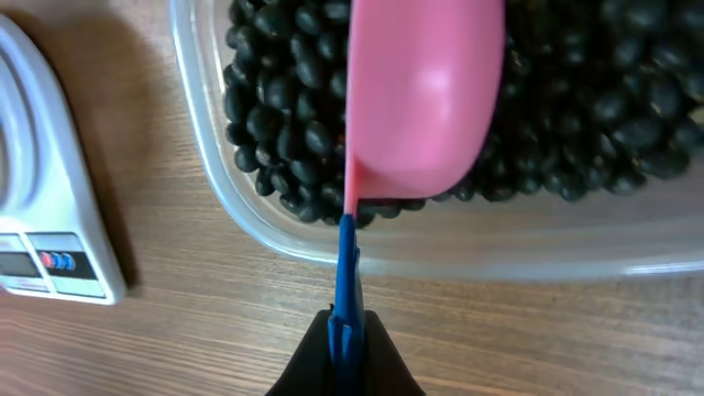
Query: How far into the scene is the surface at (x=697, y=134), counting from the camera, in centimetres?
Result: Close to 8.9 centimetres.
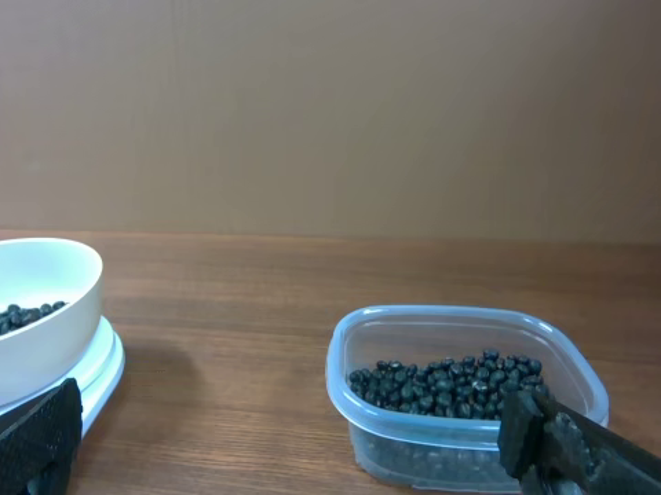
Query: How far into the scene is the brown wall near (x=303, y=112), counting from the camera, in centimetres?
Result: Close to 56.1 centimetres.
